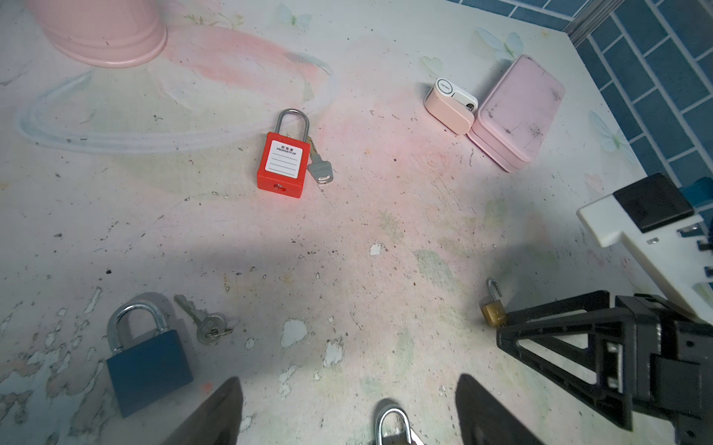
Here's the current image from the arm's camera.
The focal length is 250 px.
Operator: which direction does the brass padlock at (x=494, y=311) need to be dragged to reach the key at (x=320, y=167), right or left?
[A] right [B] left
Robot: B
Operator: With respect to the picture, does the brass padlock at (x=494, y=311) head down or up to reach the key at (x=320, y=167)?
[A] up [B] down
Robot: A
